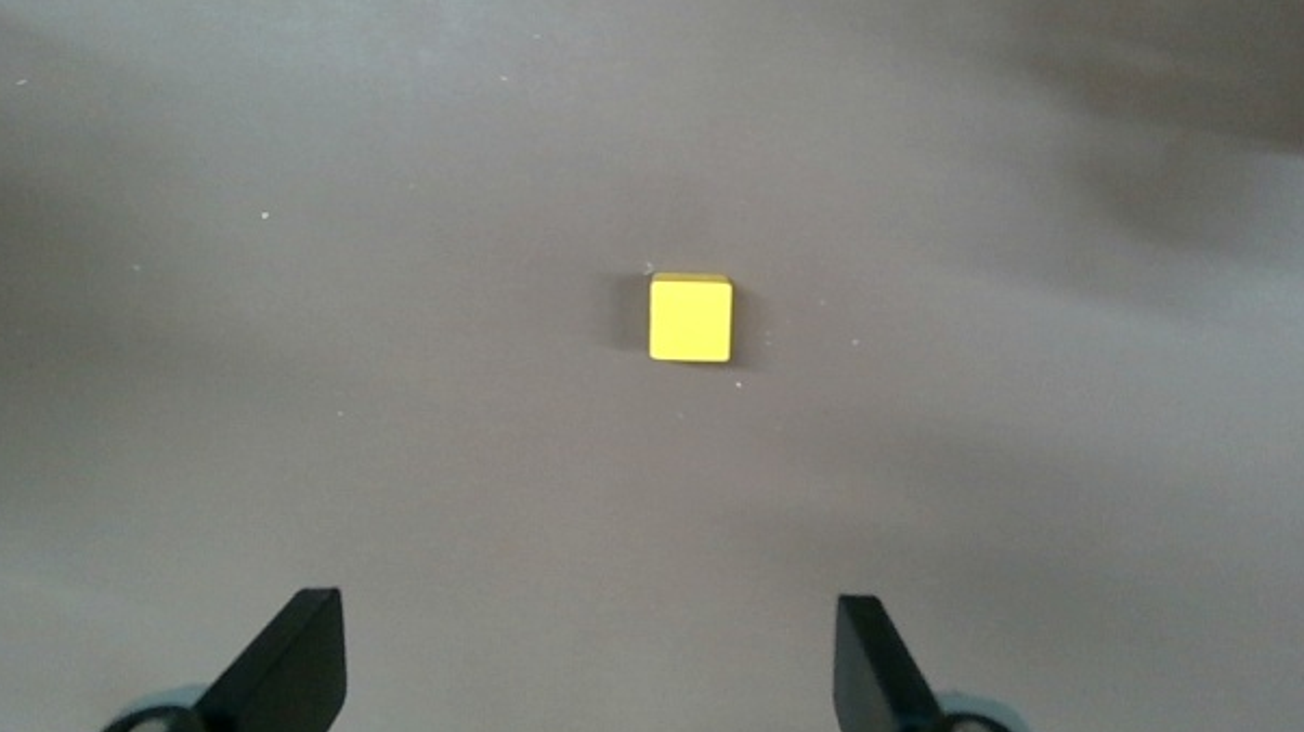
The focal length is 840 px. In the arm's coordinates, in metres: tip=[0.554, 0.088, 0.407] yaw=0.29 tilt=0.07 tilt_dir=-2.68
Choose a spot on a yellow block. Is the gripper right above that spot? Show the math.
Yellow block: pixel (687, 306)
Going straight down, the gripper lands at: (668, 332)
Error right in the picture ≈ 0.012 m
Error up in the picture ≈ 0.017 m
Picture right, in the arm's axes = (cos(yaw), sin(yaw)) = (cos(0.29), sin(0.29)) = (0.958, 0.286)
Picture up, in the arm's axes = (-sin(yaw), cos(yaw)) = (-0.286, 0.958)
Move = error right · picture right + error up · picture up = 0.012 · (0.958, 0.286) + 0.017 · (-0.286, 0.958) = (0.007, 0.020) m
Goal = tip + move = (0.554, 0.088) + (0.007, 0.020) = (0.561, 0.108) m
Length of the move = √(0.007² + 0.020²) = 0.021 m
Lined up (within 0.02 m)? 0.021 ≥ 0.02, so no
